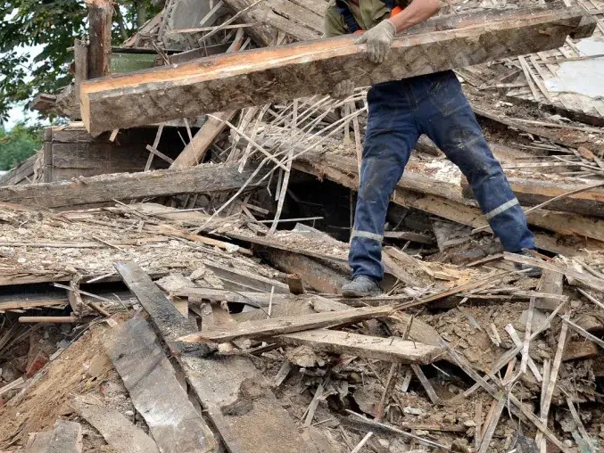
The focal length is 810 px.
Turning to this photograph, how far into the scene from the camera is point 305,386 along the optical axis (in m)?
3.58

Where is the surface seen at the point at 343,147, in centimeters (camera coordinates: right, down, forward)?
(34, -66, 682)

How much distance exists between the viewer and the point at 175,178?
23.3 ft

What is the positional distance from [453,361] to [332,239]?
2.32m

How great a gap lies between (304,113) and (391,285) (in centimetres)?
332

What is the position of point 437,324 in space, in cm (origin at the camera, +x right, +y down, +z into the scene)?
(62, 45, 387)

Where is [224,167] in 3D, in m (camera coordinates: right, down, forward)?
(-0.69, -0.53, 7.20)

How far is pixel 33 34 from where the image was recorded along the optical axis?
676 inches

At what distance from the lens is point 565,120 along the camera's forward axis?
21.6ft

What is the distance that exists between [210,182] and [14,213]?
174cm

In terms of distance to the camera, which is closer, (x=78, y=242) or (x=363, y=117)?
(x=78, y=242)

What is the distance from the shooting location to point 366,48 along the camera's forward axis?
12.2ft

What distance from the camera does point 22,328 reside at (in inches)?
184

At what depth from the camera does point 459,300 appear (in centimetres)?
398

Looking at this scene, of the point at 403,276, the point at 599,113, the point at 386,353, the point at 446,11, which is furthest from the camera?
the point at 446,11

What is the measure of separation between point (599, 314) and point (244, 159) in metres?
3.94

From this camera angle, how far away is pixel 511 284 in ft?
13.3

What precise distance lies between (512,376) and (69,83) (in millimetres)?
15461

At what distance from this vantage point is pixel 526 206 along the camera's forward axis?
17.2 feet

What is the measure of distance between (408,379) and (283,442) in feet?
2.44

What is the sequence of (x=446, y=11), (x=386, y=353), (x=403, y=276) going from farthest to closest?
(x=446, y=11) > (x=403, y=276) > (x=386, y=353)

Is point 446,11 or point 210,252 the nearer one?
point 210,252

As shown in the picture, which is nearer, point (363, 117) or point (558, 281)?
point (558, 281)
